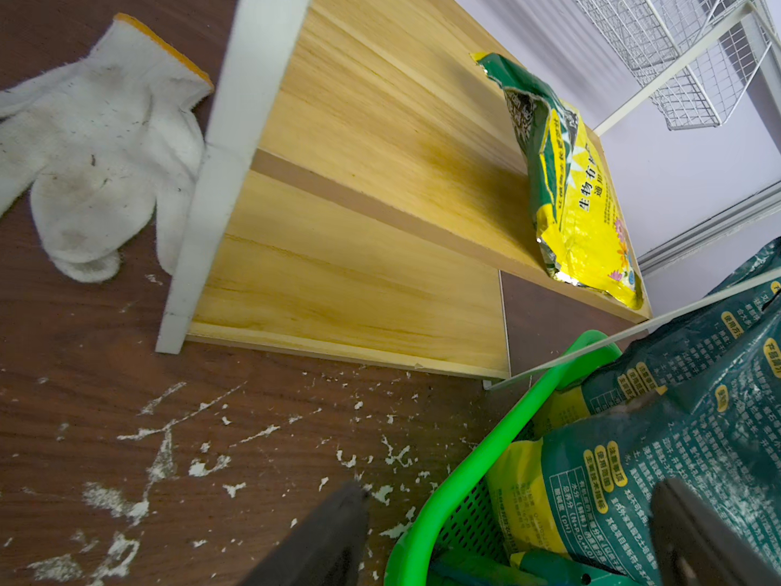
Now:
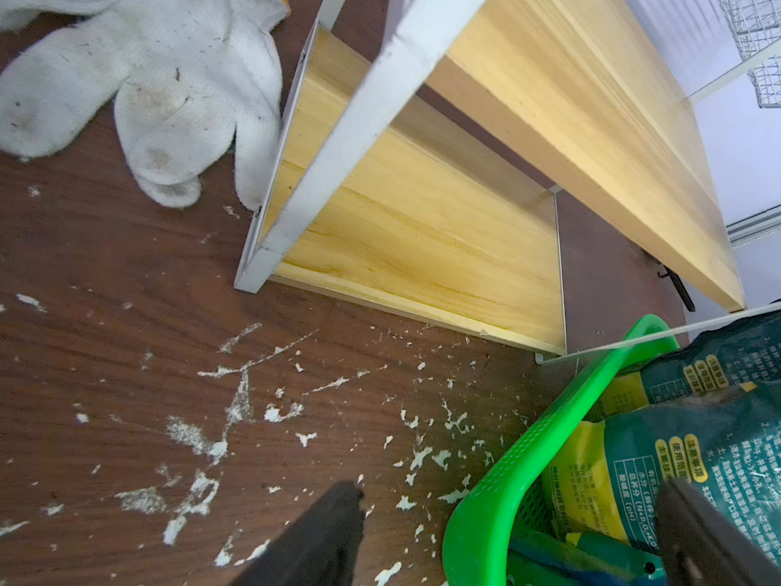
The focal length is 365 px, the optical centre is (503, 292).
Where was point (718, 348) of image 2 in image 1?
[646, 355]
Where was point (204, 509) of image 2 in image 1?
[123, 571]
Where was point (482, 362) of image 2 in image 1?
[424, 394]
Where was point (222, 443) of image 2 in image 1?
[143, 503]
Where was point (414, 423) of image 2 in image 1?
[351, 463]
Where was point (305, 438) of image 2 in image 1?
[233, 489]
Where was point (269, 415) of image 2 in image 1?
[194, 470]
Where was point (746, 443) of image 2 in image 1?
[656, 444]
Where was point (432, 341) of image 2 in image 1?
[370, 380]
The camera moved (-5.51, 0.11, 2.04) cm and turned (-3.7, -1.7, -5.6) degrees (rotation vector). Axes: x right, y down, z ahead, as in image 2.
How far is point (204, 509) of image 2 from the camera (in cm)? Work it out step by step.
Match in image 1: (123, 571)
Lens distortion: small, but non-square pixels can throw off triangulation
Depth by eye ≈ 18.9 cm
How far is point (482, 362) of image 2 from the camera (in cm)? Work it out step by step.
Match in image 1: (424, 394)
Lens distortion: small
Corrected for the turn = (424, 394) rotated by (3.7, 1.7, 5.6) degrees = (428, 361)
Shift in x = 428 - 482 = -54 px
Pixels from centre = 428 - 503 = -75 px
Depth = (focal length * move right - pixels from centre * move ahead) / shift = (365 * (-5.51) - (-75) * 2.04) / (-54) = (-2011.15 - (-153)) / (-54) = -1858.15 / (-54) = 34.4 cm
